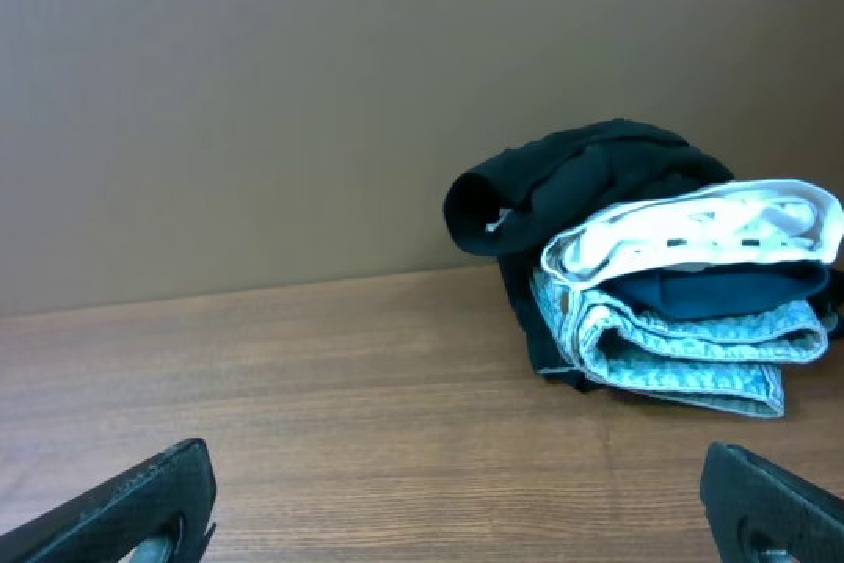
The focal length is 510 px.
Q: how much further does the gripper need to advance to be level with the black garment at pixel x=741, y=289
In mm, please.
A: 243 mm in the pointing direction.
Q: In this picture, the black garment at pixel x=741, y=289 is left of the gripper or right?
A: Hmm, right.
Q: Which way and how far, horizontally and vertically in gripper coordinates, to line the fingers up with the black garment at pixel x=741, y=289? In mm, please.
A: It's 185 mm right and 80 mm down in the gripper's frame.
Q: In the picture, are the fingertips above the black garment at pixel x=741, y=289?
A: No.
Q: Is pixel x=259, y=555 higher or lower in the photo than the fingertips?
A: In the photo, pixel x=259, y=555 appears lower than the fingertips.
